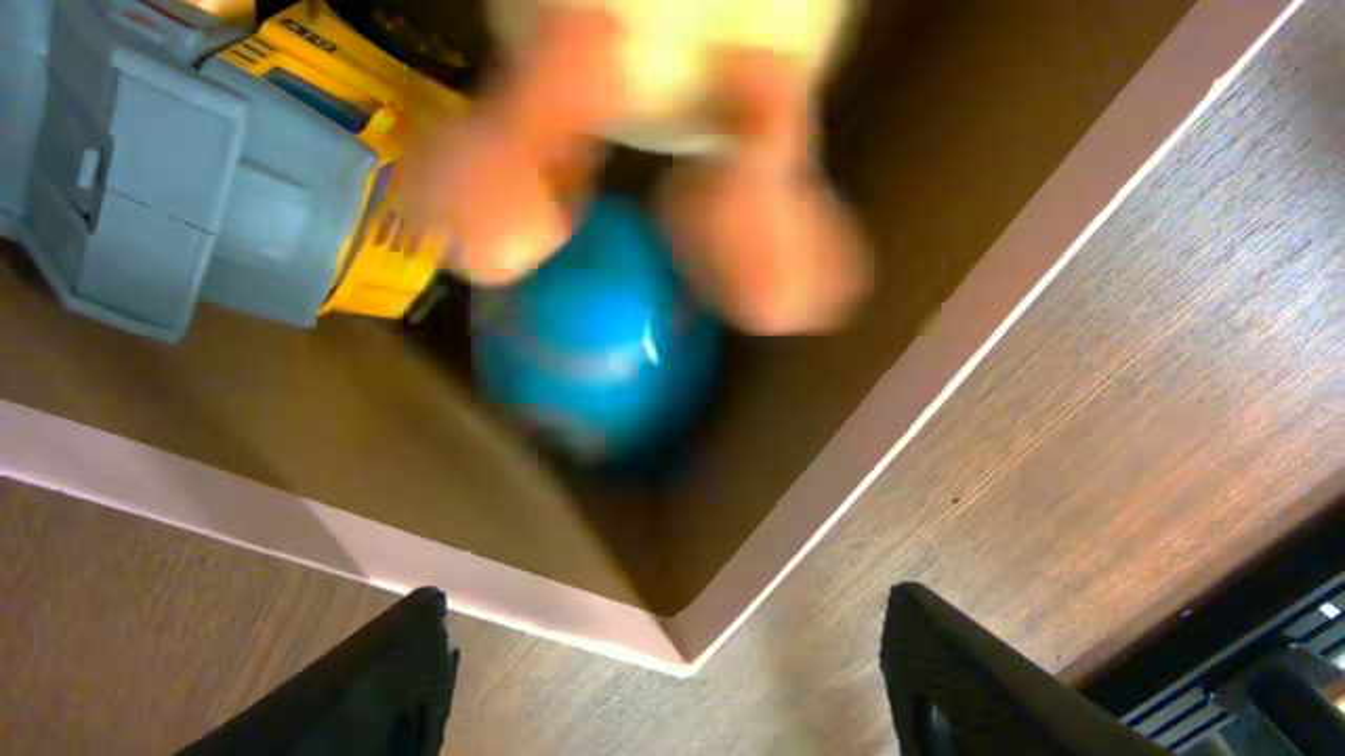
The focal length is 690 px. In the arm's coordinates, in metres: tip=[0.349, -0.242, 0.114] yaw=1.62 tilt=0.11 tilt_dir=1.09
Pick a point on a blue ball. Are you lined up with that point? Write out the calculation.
Blue ball: at (599, 355)
Where the gripper would land: (644, 380)
Gap right in the picture ~ -0.010 m
Gap up in the picture ~ 0.006 m
Picture right, in the arm's axes = (cos(yaw), sin(yaw)) = (cos(1.62), sin(1.62)) = (-0.049, 0.999)
Picture up, in the arm's axes = (-sin(yaw), cos(yaw)) = (-0.999, -0.049)
Move = gap right * picture right + gap up * picture up = -0.010 * (-0.049, 0.999) + 0.006 * (-0.999, -0.049) = (-0.006, -0.010) m
Goal = tip + move = (0.349, -0.242) + (-0.006, -0.010) = (0.343, -0.252) m
Distance to move = sqrt((-0.006)**2 + (-0.010)**2) = 0.012 m
Lined up (within 0.02 m)? 0.012 < 0.02, so yes
